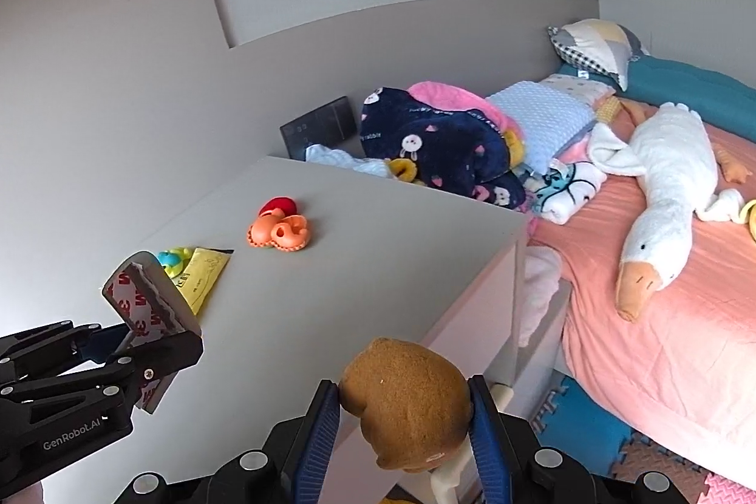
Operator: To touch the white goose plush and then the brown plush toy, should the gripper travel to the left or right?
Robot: left
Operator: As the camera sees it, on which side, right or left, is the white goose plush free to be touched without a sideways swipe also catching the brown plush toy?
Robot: right
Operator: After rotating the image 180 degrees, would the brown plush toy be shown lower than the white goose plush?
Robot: no
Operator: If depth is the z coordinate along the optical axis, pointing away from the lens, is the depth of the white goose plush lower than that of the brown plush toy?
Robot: no
